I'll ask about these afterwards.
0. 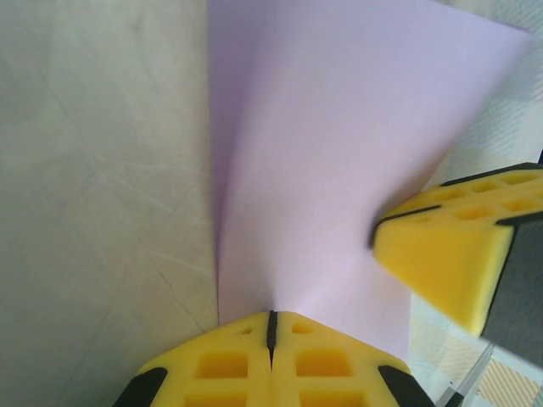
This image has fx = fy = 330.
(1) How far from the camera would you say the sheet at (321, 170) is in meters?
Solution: 0.077m from the camera.
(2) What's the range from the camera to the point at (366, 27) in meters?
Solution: About 0.069m.
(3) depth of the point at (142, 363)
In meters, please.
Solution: Estimated at 0.061m.
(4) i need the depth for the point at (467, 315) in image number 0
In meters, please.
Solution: 0.093m.
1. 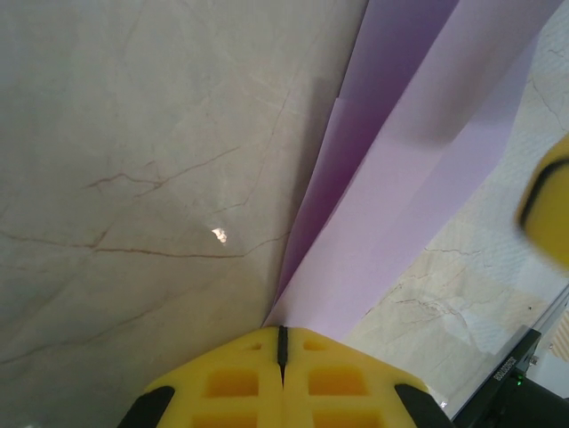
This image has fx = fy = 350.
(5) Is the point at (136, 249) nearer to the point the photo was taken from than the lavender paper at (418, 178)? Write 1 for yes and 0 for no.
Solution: 1
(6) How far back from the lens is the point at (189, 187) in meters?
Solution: I'd estimate 0.063m.
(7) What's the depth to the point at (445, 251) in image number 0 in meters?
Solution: 0.095m or so.
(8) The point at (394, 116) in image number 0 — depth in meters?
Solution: About 0.088m.
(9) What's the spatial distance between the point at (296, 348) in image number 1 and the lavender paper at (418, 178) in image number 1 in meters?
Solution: Close to 0.069m.
